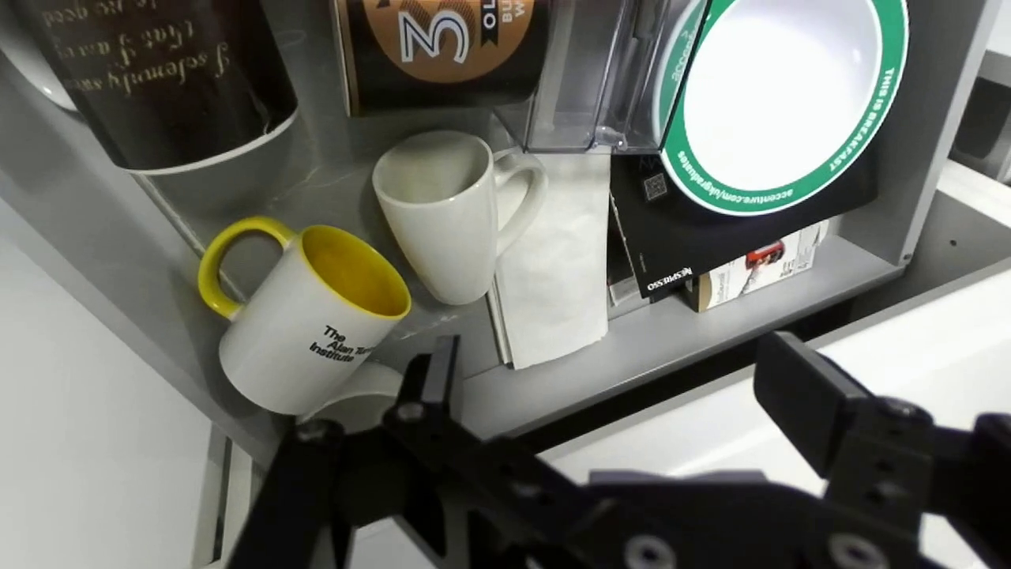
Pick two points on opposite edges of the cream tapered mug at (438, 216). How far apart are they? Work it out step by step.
Actual size ≈ 8.7 cm
Edge pixels: (409, 264), (485, 142)
Size in pixels = √((485 - 409)² + (264 - 142)²) = 144 px
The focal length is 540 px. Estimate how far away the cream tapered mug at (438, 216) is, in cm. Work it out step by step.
Depth = focal length × actual size / size in pixels = 540 × 8.7 / 144 = 32.6 cm
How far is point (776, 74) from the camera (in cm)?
34.4
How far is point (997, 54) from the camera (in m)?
0.365
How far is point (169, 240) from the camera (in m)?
0.329
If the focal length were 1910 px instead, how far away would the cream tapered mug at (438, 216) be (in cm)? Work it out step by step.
Depth = focal length × actual size / size in pixels = 1910 × 8.7 / 144 = 115.4 cm
